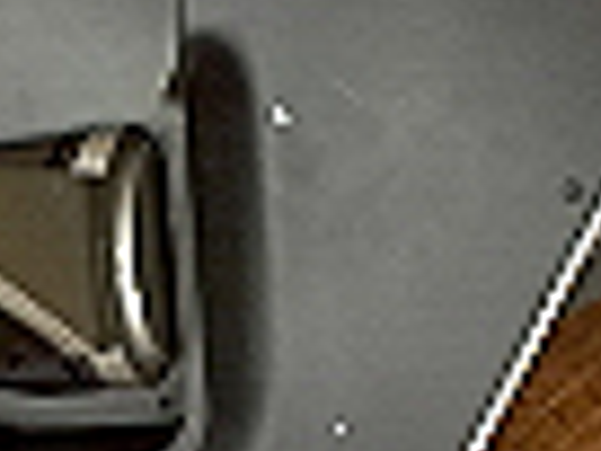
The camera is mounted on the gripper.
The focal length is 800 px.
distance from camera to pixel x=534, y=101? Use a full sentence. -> In camera coordinates, pixel x=534, y=101 has a depth of 39.3 centimetres.
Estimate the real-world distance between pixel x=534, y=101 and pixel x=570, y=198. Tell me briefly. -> Straight-line distance, pixel x=534, y=101 to pixel x=570, y=198: 4.9 centimetres.
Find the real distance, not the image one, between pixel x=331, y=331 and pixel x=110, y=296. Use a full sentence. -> The distance separating pixel x=331, y=331 and pixel x=110, y=296 is roughly 10.9 centimetres.
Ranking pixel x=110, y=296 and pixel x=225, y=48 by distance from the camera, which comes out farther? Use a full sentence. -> Of the pair pixel x=110, y=296 and pixel x=225, y=48, the one farther out is pixel x=225, y=48.
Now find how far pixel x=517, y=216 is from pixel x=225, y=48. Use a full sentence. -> Between pixel x=225, y=48 and pixel x=517, y=216, the distance is 16.9 centimetres.
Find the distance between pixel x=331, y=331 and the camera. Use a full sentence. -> The distance between the camera and pixel x=331, y=331 comes out to 38.7 centimetres.
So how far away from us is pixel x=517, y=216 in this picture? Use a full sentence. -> The camera sees pixel x=517, y=216 at a depth of 38.4 centimetres.
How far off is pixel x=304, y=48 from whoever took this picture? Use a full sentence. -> By my estimate, pixel x=304, y=48 is 41.0 centimetres from the camera.
